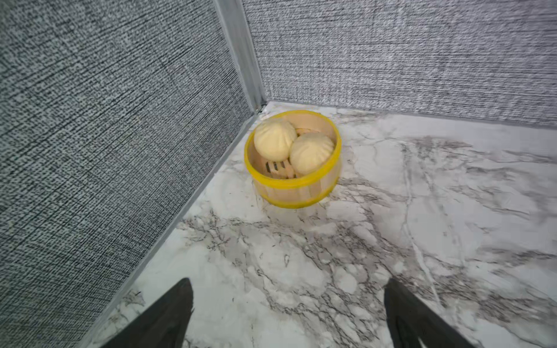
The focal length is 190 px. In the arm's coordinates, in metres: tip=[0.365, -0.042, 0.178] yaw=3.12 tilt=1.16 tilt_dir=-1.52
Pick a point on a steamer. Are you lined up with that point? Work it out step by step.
Steamer: at (294, 183)
Going straight down, the gripper lands at: (307, 325)
Error right in the picture: about -0.003 m
Error up in the picture: about 0.150 m
Picture right, in the arm's axes = (cos(yaw), sin(yaw)) = (cos(3.12), sin(3.12)) = (-1.000, 0.022)
Picture up, in the arm's axes = (-sin(yaw), cos(yaw)) = (-0.022, -1.000)
Move = error right * picture right + error up * picture up = -0.003 * (-1.000, 0.022) + 0.150 * (-0.022, -1.000) = (0.000, -0.150) m
New position = tip + move = (0.365, -0.042) + (0.000, -0.150) = (0.365, -0.192) m
Distance to move = sqrt(0.000^2 + (-0.150)^2) = 0.150 m
Lined up (within 0.02 m)? 0.150 >= 0.02, so no
